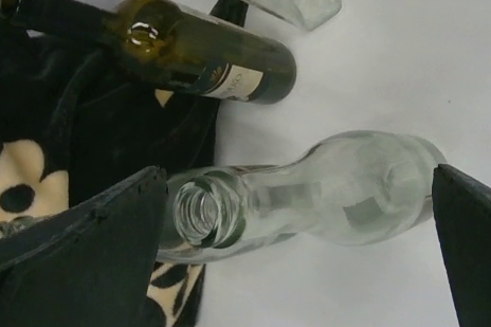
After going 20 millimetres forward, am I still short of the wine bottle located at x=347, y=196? Yes.
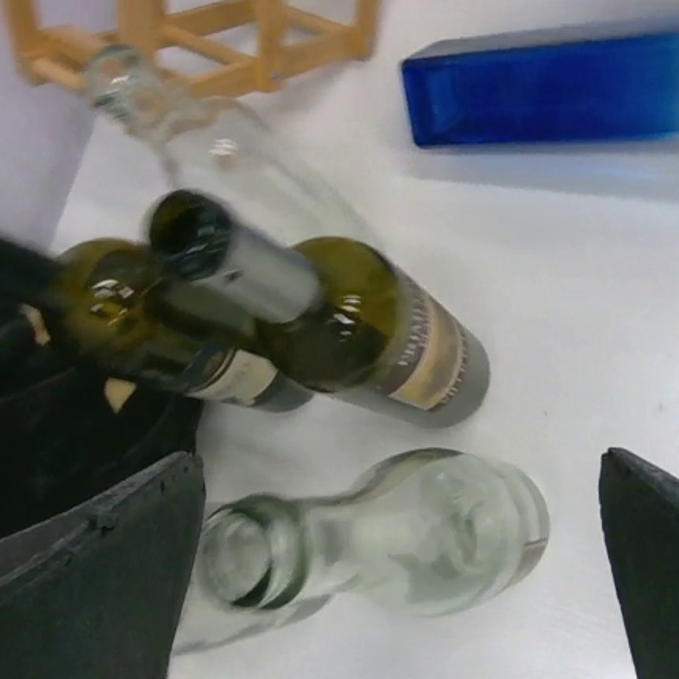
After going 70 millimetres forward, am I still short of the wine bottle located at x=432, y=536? No.
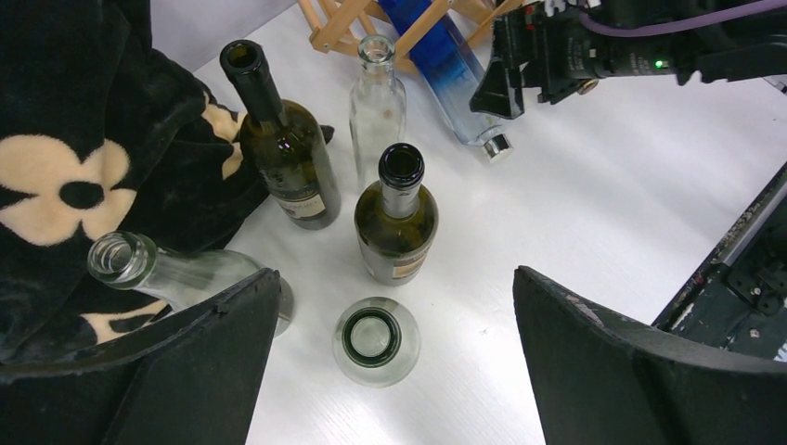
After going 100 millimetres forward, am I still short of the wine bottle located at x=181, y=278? No.
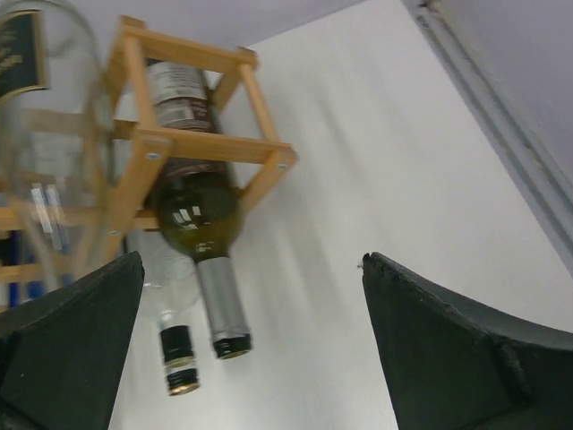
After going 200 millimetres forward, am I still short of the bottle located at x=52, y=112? No.
